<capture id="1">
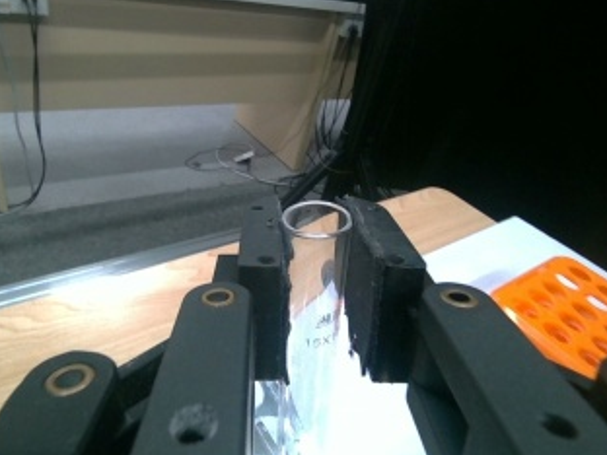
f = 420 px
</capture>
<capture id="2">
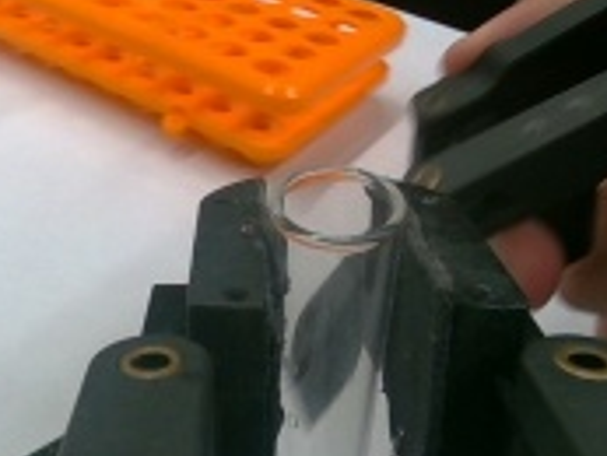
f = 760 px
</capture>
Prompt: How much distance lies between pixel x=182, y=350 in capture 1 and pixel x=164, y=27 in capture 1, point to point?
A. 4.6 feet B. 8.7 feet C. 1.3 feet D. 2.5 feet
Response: A

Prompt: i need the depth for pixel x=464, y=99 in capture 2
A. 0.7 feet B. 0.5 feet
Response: B

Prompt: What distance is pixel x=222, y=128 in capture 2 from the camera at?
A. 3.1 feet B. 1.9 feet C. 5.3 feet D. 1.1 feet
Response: D

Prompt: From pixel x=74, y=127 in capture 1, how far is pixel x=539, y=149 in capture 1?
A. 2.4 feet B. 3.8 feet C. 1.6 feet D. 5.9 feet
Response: D

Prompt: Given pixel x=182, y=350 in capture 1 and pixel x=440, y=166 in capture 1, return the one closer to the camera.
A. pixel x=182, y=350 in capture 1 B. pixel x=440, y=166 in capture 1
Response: A

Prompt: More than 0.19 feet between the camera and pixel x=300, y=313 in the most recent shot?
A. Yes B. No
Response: A

